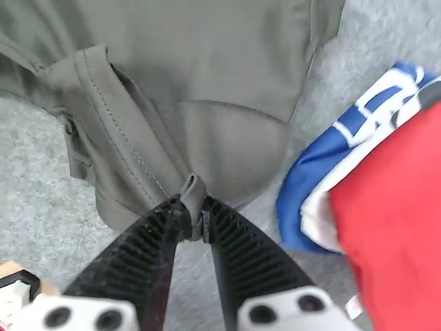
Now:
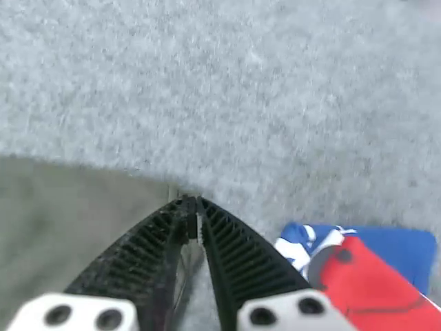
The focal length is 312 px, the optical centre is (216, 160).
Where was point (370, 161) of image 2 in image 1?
out of view
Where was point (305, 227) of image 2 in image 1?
[416, 66]
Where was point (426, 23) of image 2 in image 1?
out of view
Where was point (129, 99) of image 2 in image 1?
out of view
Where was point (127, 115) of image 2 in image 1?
out of view
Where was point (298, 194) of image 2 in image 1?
[411, 40]
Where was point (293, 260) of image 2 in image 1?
[400, 90]
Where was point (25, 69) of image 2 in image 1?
out of view
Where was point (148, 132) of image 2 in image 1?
out of view
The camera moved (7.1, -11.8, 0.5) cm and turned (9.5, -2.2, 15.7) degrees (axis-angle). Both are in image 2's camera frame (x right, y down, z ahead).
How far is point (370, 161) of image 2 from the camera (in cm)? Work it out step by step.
Same point in image 1: out of view, so can't triangulate
Estimated depth ≈ 26.0 cm
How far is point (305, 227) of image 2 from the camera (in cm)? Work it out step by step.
Same point in image 1: (416, 66)
Lens distortion: small
Without the rotation = (416, 66) rotated by (-9.5, 2.2, -15.7) degrees = (397, 68)
Disparity in y = 68 - 227 = -159 px
Pixels from centre = 68 - 160 = -92 px
Depth = (focal length * move down - pixels from centre * move ahead) / disparity = (312 * (-11.8) - (-92) * 0.5) / (-159) = (-3681.6 - (-46)) / (-159) = -3635.6 / (-159) = 22.9 cm
